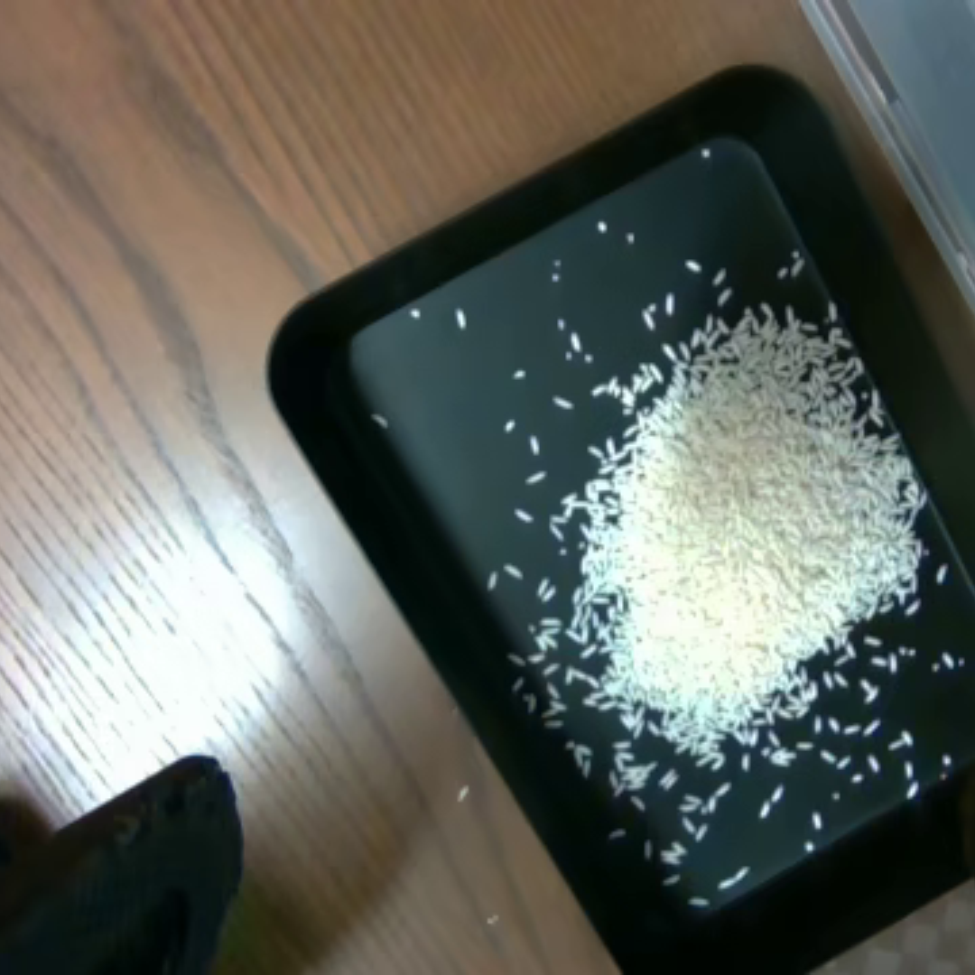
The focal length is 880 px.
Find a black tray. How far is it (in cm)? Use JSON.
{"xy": [532, 261], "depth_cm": 29.7}
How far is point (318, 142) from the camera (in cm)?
28.9
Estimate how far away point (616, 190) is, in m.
0.30
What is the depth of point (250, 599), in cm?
30.4
